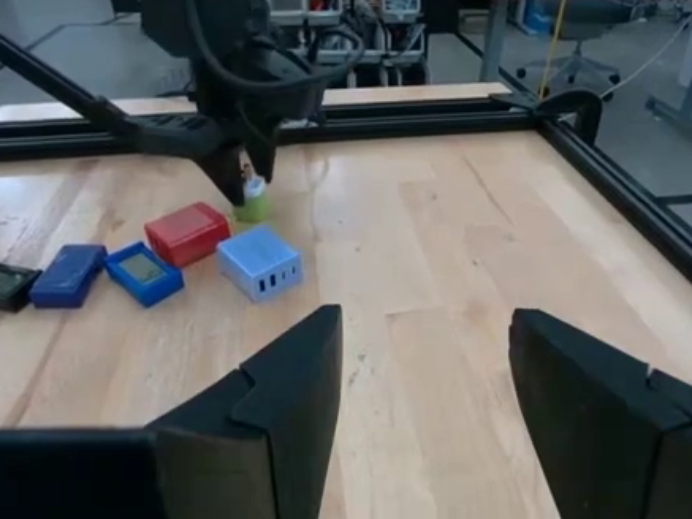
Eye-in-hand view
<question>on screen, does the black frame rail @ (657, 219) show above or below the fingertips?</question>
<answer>above</answer>
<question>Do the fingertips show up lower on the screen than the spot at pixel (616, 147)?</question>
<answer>yes</answer>
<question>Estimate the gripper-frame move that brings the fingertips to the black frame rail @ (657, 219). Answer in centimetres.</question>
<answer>right: 24.8 centimetres, down: 9.1 centimetres, forward: 35.0 centimetres</answer>
